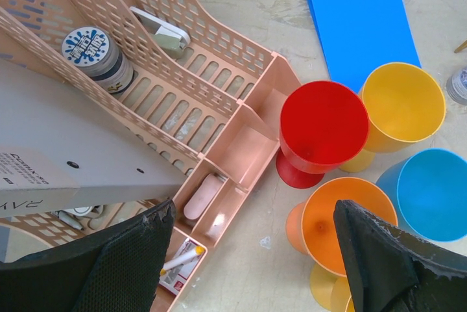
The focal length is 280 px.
**Question:** If the picture were gradually cropped from its left side, which of the yellow cup at <401, 95> or the red cup at <323, 136> would survive longer?
**Answer:** the yellow cup

**Question:** In a Ken Burns effect going from the red cup at <323, 136> to the blue cup at <430, 184>, does the view drift right or left?
**Answer:** right

**Question:** If the gripper and the yellow cup at <401, 95> were listed in the camera's left-to-right order, would the yellow cup at <401, 95> come first?
**Answer:** no

**Question:** If a plan requires the orange cup at <312, 231> to be right of the gripper in the camera view, is that requirement met?
**Answer:** yes

**Question:** If this photo were mirrored top-to-bottom, would the blue cup at <430, 184> appear on the right or left of the orange cup at <312, 231>?
**Answer:** right

